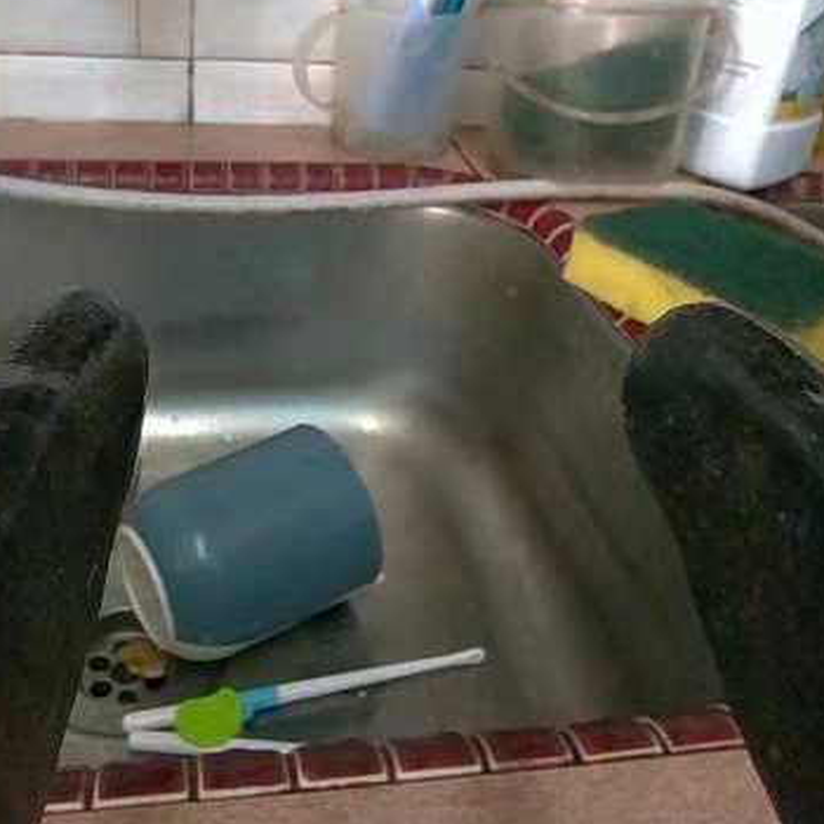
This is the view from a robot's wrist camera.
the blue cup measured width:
7.4 centimeters
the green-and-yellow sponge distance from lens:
35.9 centimeters
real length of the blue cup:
10.6 centimeters
